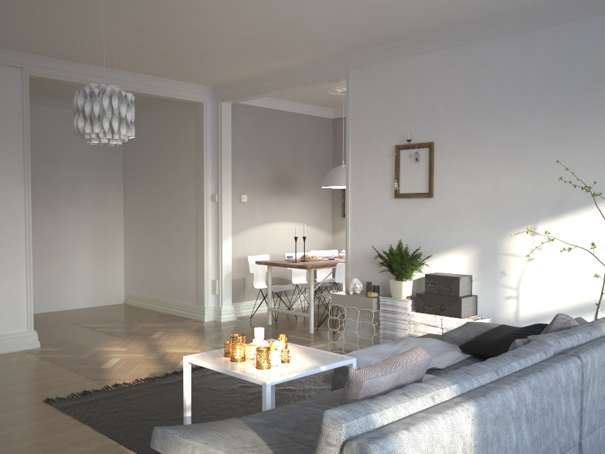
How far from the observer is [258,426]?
2.53 metres

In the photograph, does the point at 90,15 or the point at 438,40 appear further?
the point at 438,40

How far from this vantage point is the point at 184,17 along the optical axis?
458cm

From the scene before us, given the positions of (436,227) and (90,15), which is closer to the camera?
(90,15)

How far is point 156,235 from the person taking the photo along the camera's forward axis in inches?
314

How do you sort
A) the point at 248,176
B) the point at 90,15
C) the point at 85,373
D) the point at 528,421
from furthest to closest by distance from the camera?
the point at 248,176 > the point at 85,373 > the point at 90,15 > the point at 528,421

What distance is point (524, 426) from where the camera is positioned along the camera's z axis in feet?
7.34

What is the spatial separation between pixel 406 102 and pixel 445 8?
41.0 inches

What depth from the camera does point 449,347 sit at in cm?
387

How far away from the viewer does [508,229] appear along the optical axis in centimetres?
459

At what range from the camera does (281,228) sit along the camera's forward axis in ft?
26.5

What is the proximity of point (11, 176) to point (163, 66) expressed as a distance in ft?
5.94

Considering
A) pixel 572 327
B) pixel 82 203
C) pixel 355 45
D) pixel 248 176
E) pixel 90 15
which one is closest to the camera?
pixel 572 327

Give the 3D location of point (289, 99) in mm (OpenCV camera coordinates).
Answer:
(-168, -1664, 7895)

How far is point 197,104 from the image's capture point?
7231 mm

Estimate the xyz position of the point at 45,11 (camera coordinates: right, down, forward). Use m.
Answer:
(-1.89, -1.58, 4.45)

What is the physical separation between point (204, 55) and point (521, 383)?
4.44 meters

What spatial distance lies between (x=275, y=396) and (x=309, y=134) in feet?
15.9

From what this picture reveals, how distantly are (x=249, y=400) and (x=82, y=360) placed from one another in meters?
1.94

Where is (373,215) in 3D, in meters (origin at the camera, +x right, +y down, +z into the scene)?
(0.66, -0.11, 5.53)

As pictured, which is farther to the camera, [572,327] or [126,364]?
[126,364]

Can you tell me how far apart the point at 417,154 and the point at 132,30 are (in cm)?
258

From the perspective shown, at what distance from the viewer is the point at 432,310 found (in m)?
4.80
